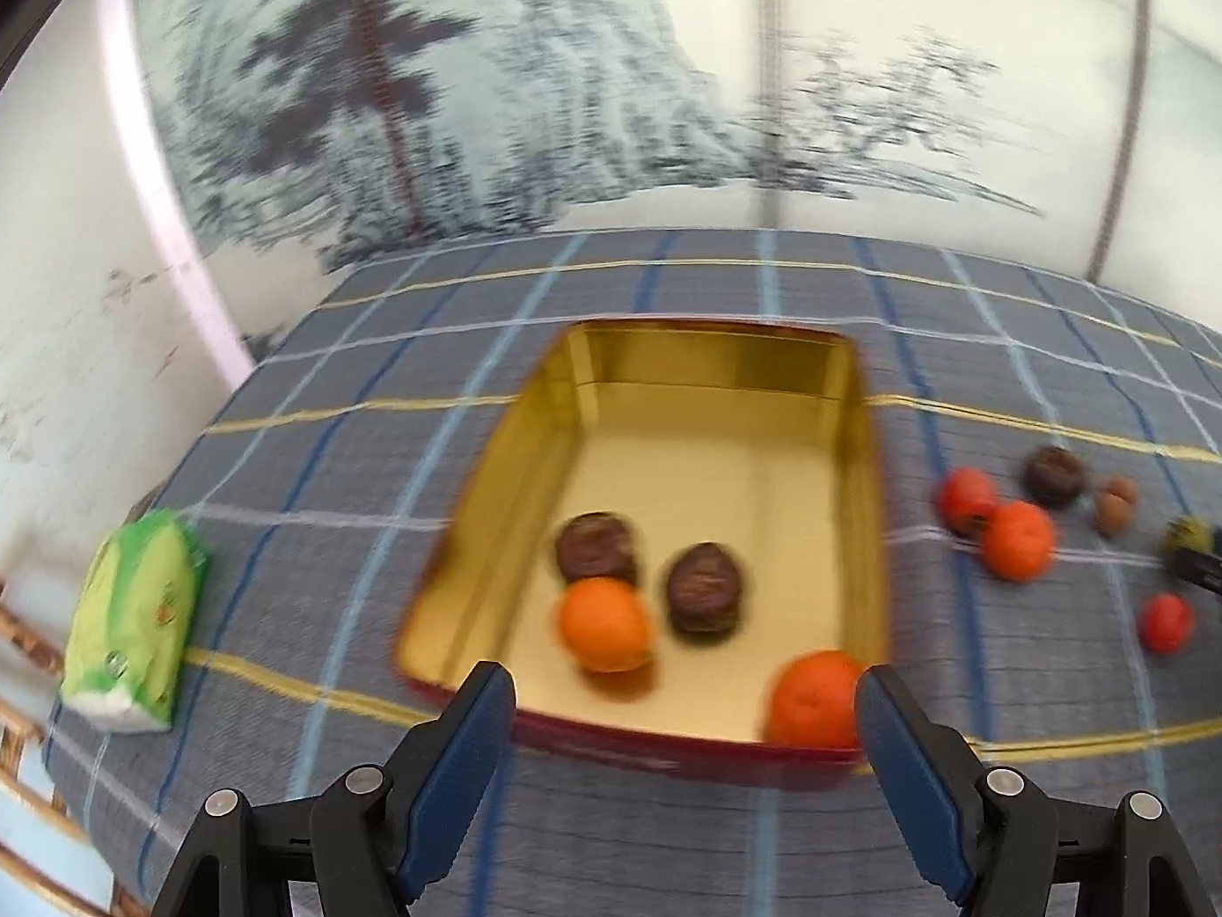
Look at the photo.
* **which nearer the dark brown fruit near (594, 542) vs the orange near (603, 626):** orange
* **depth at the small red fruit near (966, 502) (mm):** 240
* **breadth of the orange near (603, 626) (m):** 0.04
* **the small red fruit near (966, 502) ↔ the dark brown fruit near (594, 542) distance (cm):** 18
